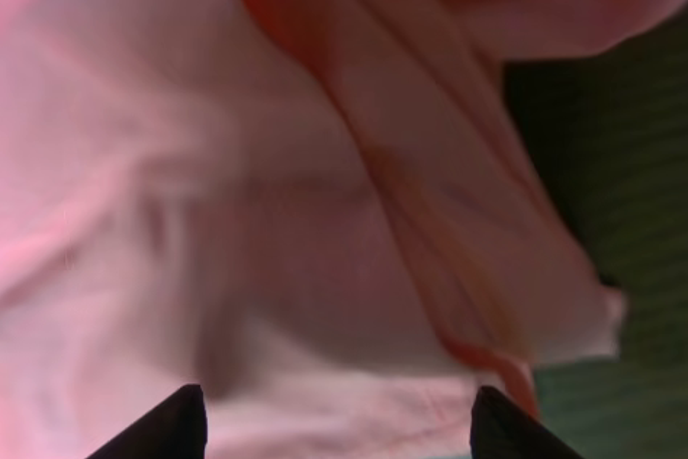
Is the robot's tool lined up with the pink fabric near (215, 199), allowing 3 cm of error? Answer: no
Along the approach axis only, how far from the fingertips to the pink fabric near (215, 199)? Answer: 18 mm
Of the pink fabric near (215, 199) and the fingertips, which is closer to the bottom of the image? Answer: the fingertips
